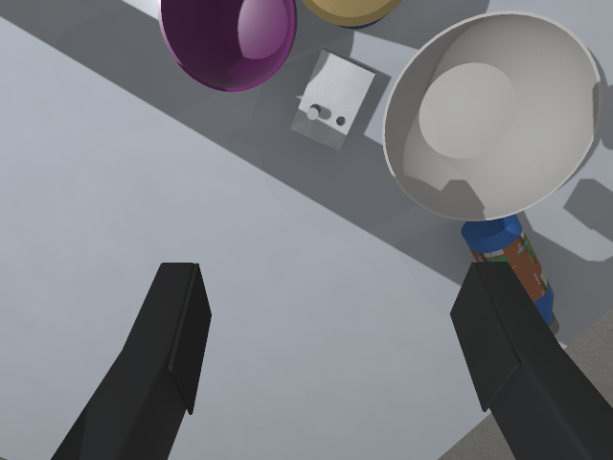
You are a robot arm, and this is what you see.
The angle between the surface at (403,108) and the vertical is 31°.
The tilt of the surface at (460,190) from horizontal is 60°.
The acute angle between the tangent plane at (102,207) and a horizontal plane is 0°.
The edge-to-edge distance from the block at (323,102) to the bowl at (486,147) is 2 cm.
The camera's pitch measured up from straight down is 27°.
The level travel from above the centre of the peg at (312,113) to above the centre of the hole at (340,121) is 2 cm.
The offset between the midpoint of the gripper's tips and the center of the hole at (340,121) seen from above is 1 cm.
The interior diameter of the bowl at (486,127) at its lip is 14 cm.
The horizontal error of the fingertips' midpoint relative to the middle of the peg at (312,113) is 3 cm.
